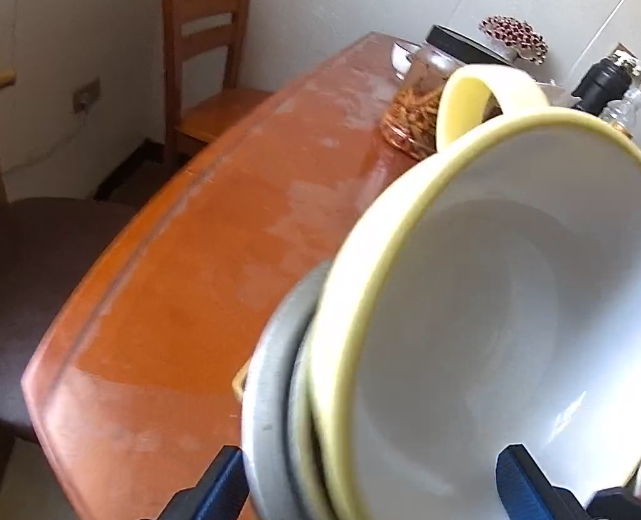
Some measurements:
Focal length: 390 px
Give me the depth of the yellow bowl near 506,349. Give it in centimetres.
10.3

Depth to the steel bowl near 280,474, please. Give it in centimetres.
7.6

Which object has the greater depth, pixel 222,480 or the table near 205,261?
table near 205,261

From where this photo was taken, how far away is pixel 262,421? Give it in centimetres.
8.1

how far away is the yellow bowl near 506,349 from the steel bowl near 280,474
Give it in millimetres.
75

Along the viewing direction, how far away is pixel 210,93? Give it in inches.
48.7

